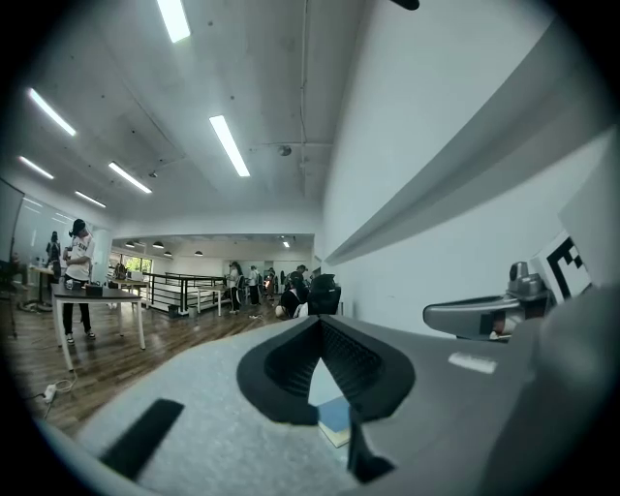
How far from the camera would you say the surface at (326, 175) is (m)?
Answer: 2.565 m, roughly.
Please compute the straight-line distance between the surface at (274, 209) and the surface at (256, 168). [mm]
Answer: About 1041 mm, straight-line.
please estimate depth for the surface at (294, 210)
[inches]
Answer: Roughly 132.0 in from the viewpoint.
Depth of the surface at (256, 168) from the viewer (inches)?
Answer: It's roughly 100.7 in from the lens.
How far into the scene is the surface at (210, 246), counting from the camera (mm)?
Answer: Maybe 4191 mm.
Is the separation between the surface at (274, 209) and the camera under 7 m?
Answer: Yes.
